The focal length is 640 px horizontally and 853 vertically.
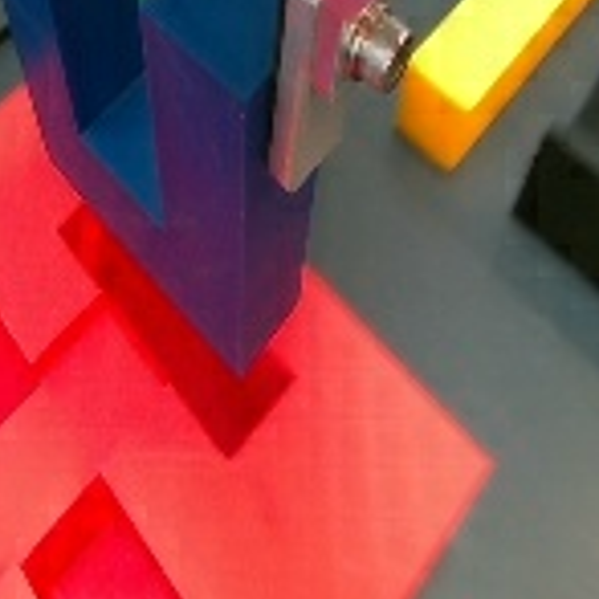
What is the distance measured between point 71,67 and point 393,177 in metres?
0.200

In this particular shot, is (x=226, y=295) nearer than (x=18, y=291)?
Yes

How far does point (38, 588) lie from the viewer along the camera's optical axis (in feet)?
0.756

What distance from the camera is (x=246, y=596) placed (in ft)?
0.685

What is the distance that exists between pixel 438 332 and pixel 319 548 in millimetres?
121

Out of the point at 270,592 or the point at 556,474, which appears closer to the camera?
the point at 270,592

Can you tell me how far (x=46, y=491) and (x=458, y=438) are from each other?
5.73 inches

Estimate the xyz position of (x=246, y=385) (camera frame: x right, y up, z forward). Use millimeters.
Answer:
(-21, -25, 252)

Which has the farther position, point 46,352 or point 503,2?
point 503,2

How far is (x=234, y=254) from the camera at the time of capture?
0.538ft

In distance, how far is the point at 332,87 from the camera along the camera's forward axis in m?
0.119

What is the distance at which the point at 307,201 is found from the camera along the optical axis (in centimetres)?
17.9

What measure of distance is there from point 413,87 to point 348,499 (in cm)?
17.7

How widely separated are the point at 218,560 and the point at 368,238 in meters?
0.158

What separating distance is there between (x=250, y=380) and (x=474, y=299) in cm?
12.4

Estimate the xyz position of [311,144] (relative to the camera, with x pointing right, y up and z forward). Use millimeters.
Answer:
(2, 25, 137)

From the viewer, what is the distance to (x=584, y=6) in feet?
1.306

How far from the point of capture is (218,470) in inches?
8.78

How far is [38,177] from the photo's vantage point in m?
0.263

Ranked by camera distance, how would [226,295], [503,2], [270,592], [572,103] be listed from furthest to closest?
[572,103] > [503,2] > [270,592] > [226,295]

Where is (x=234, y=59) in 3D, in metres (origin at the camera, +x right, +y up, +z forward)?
(-0.013, 0.037, 0.128)

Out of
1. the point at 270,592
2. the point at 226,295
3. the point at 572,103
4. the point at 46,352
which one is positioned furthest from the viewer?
the point at 572,103

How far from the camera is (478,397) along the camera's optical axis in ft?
0.986
